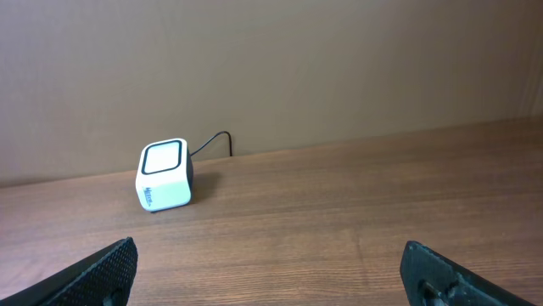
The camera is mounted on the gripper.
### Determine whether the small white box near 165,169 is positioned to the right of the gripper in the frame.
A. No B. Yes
A

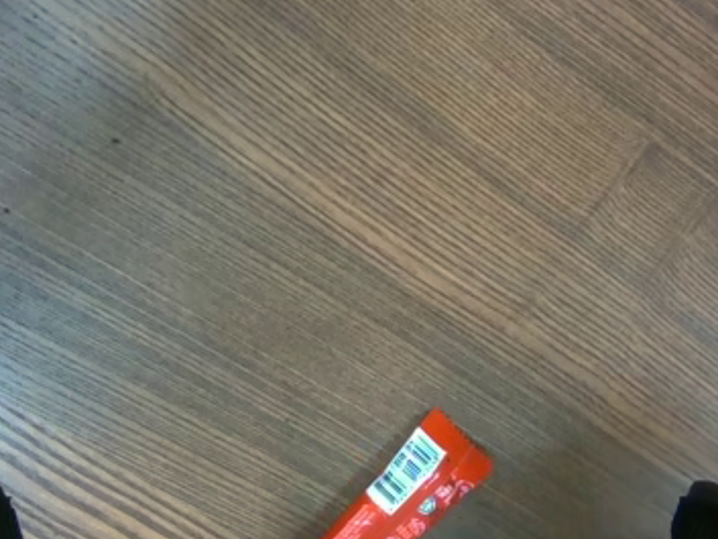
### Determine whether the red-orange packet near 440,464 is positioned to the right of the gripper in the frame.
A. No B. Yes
B

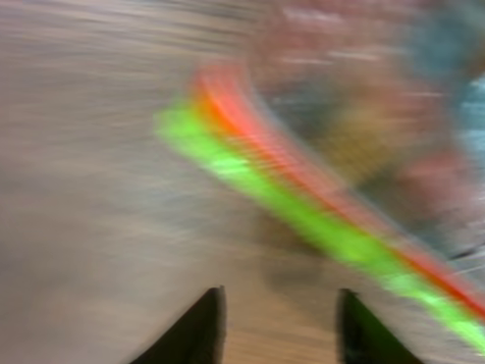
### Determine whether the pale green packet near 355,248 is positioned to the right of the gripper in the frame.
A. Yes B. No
A

